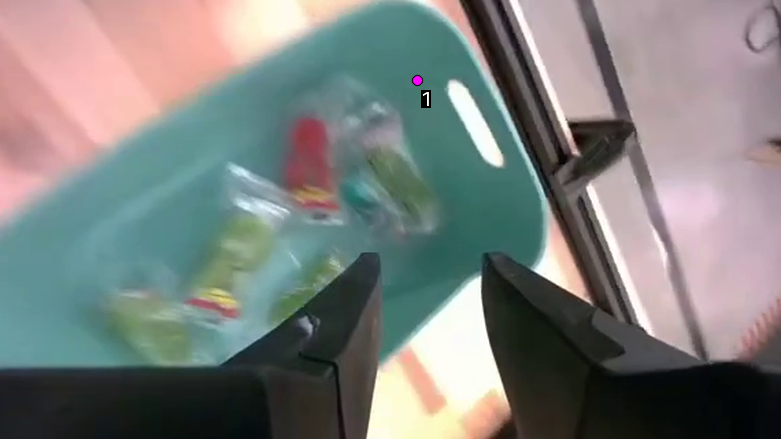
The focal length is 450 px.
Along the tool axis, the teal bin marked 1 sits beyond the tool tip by 13.1 centimetres.
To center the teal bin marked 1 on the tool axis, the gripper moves 0.3 centimetres left and 3.4 centimetres up.
